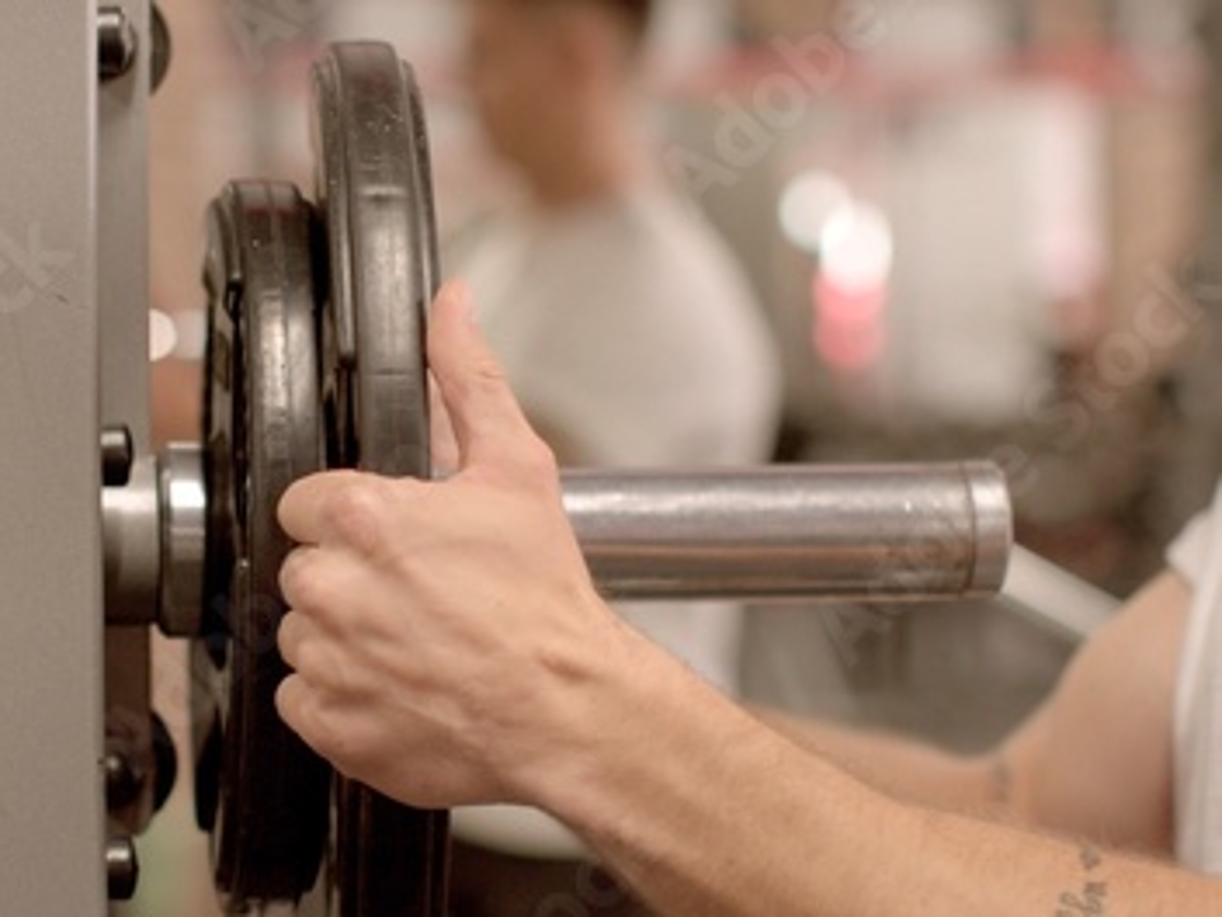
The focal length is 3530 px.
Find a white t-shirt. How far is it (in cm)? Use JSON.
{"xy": [623, 390], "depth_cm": 249.4}
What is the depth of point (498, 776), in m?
1.31
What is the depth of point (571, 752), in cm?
132.0
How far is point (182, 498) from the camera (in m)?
1.36
